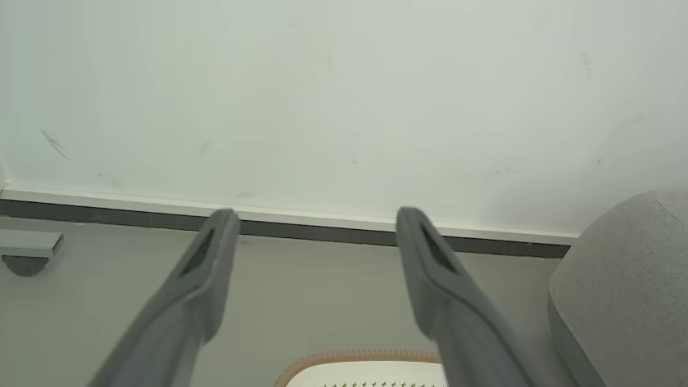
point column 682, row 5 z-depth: 0.666 metres
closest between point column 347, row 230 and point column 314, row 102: point column 314, row 102
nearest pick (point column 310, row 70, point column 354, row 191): point column 310, row 70
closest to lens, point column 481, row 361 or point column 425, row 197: point column 481, row 361
